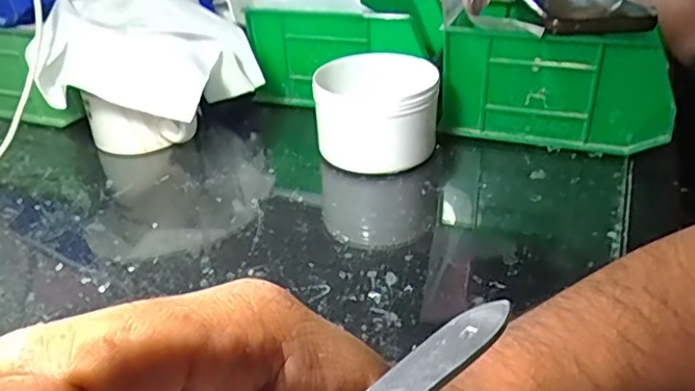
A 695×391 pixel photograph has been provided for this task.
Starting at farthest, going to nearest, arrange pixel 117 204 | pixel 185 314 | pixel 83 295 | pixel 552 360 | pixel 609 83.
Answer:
pixel 117 204, pixel 609 83, pixel 83 295, pixel 552 360, pixel 185 314

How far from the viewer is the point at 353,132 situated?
445 millimetres

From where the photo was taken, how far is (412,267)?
0.36 meters

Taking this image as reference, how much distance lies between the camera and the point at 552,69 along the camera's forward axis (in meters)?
0.44

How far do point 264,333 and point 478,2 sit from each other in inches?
17.03

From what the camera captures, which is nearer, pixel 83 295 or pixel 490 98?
pixel 83 295

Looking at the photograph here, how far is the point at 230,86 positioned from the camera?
19.94 inches

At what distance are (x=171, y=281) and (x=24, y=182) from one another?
0.608 feet

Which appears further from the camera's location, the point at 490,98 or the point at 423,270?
the point at 490,98

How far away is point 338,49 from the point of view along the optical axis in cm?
51.7

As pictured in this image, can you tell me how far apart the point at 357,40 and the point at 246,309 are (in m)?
0.41

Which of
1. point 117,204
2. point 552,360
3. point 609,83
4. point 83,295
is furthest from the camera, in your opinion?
point 117,204

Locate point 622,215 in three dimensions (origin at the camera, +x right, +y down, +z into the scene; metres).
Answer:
(0.174, 0.013, 0.391)

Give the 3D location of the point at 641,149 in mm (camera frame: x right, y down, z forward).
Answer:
(210, -33, 442)

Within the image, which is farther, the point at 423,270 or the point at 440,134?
the point at 440,134

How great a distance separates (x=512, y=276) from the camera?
35.2cm

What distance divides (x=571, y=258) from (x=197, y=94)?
10.86 inches

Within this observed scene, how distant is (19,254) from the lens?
0.39 metres

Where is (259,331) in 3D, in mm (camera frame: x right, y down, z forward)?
(-18, 27, 124)

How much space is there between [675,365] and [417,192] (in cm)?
23.4

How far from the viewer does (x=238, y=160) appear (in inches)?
21.80

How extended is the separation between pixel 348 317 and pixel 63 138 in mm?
338

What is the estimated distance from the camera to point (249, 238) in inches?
15.46
